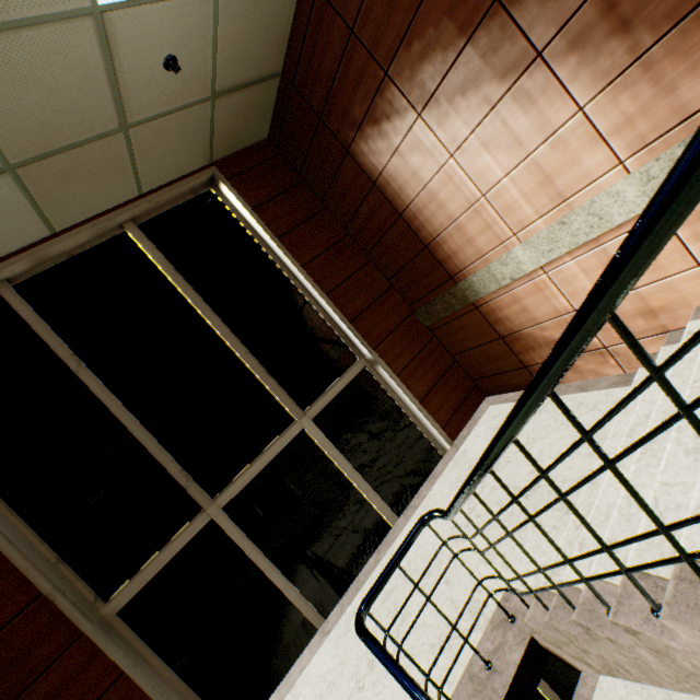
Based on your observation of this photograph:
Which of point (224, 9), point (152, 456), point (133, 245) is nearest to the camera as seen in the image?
point (224, 9)

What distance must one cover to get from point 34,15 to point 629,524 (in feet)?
15.1

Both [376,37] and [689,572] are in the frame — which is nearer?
[689,572]

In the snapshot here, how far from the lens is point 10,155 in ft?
9.11

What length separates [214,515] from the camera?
3.77 meters

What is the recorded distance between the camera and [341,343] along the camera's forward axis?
16.1 feet

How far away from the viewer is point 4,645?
2875 mm

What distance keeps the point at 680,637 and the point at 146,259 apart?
512cm

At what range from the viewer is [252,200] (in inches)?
186

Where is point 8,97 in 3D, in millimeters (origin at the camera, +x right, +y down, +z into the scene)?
(-2398, -1768, 2455)

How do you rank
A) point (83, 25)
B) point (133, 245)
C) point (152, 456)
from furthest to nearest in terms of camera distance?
point (133, 245) → point (152, 456) → point (83, 25)

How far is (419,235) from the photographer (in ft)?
14.2

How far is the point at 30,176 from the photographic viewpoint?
3029 mm

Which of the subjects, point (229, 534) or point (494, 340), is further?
point (494, 340)

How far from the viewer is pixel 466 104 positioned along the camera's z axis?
121 inches

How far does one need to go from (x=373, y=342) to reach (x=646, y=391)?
297 centimetres

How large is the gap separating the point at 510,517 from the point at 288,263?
12.7 ft

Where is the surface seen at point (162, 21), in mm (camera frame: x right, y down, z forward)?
(-1481, -2595, 2764)

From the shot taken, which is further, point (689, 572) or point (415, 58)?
point (415, 58)

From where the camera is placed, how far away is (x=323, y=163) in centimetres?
466

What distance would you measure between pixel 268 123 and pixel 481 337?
411 centimetres

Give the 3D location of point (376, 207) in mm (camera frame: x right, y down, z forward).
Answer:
(345, -1840, 4512)

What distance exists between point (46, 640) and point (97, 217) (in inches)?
161
